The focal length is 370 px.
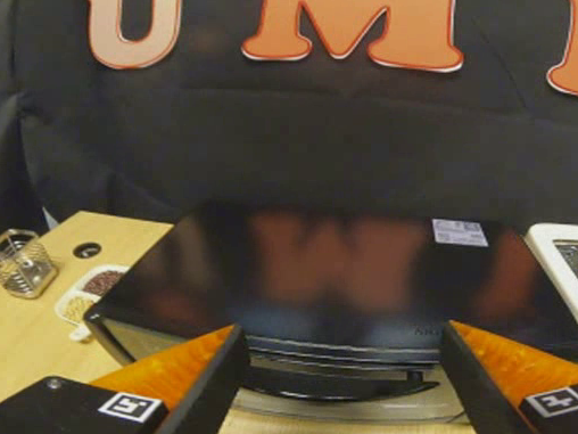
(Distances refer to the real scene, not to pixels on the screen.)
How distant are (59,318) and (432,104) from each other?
2.266 feet

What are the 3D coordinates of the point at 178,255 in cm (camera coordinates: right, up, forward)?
(-10.1, -4.0, 32.7)

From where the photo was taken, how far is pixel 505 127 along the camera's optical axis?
513 mm

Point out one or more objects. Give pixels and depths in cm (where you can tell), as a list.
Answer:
- black toaster oven (335,270): 31.0 cm
- dark handle bar (335,381)
- wire mesh basket (18,263)

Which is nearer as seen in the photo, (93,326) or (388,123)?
(93,326)

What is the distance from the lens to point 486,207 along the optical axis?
589 mm

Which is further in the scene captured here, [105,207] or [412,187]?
[105,207]

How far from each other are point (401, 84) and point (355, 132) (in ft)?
0.385

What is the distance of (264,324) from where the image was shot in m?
0.247

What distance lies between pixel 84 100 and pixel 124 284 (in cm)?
63.9

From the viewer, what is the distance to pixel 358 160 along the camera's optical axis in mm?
611

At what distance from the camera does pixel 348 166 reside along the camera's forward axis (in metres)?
0.623

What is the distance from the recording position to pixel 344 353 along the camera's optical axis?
21.7 cm

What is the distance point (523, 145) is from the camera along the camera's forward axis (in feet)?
1.702

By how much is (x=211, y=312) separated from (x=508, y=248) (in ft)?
0.973

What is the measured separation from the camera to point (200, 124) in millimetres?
656

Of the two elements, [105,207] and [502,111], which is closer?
[502,111]

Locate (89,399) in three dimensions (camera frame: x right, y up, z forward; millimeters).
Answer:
(-57, -57, 80)
